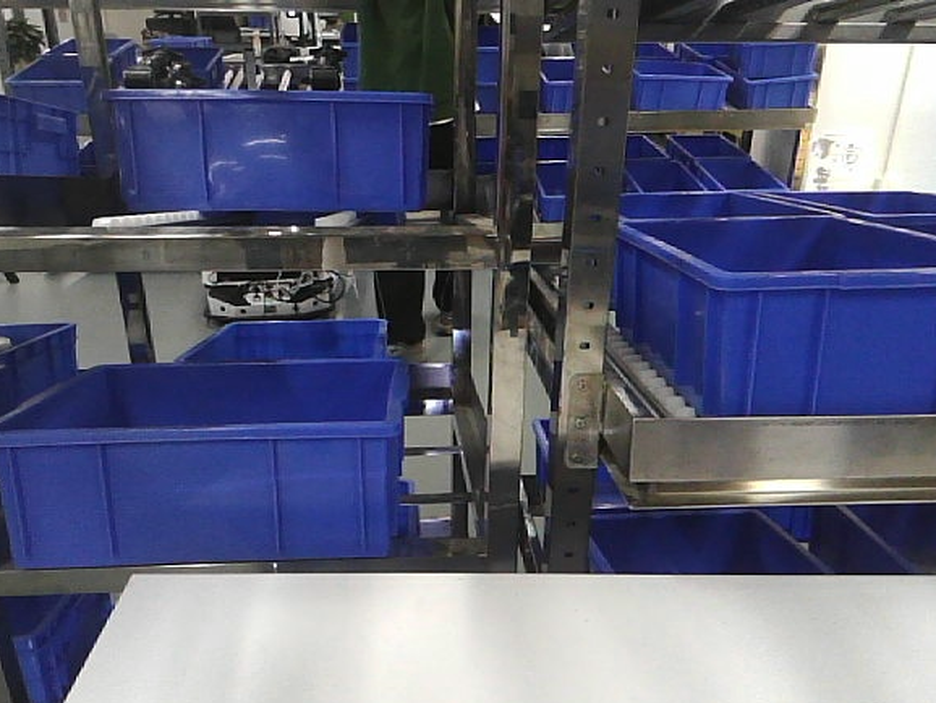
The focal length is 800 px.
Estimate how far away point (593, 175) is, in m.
0.823
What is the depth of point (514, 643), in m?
0.772
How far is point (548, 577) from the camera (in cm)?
85.1
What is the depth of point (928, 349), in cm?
80.7
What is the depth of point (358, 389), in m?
1.235
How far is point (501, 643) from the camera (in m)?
0.771
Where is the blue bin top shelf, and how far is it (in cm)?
(177, 149), 119.4 cm
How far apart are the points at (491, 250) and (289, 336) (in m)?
0.888
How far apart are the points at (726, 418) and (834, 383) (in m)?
0.118
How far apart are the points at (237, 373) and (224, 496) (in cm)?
34.5
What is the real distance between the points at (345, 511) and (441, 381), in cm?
78.5
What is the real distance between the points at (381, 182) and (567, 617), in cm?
70.9
